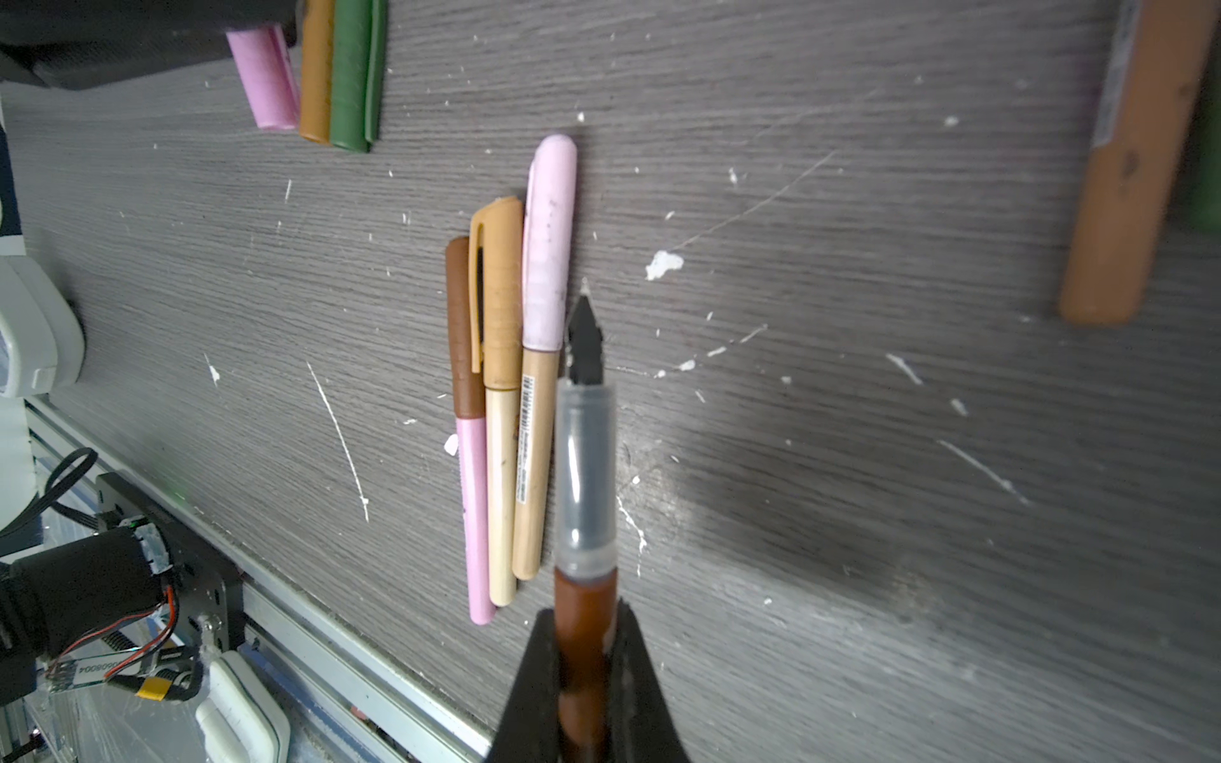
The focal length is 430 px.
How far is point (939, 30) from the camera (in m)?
0.09
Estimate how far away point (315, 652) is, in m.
0.24
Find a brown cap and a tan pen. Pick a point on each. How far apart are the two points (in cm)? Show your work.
Brown cap: pixel (468, 383), depth ≈ 14.9 cm
Tan pen: pixel (493, 252), depth ≈ 13.5 cm
Difference across the image ≈ 4.0 cm
Depth difference = 14.9 - 13.5 = 1.4 cm
Straight-line distance = √(difference across the image² + depth difference²) = √(4.0² + 1.4²) = 4.2 cm
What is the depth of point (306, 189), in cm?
19.2
